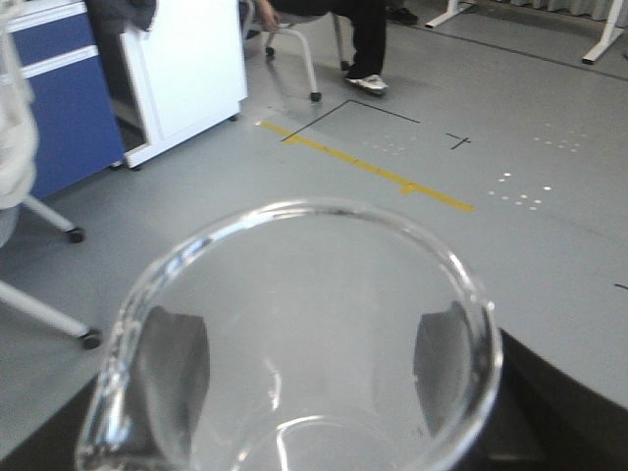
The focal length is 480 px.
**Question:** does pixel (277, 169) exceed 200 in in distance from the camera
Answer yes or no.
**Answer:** no

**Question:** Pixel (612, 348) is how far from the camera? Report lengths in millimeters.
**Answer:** 1327 mm

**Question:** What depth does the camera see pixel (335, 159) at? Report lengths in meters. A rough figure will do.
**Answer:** 2.07 m

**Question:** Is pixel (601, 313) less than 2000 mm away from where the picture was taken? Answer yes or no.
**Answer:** yes

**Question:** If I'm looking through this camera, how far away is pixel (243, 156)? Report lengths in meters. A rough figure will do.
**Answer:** 2.10 m

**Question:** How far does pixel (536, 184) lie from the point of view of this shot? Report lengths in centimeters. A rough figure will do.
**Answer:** 191 cm

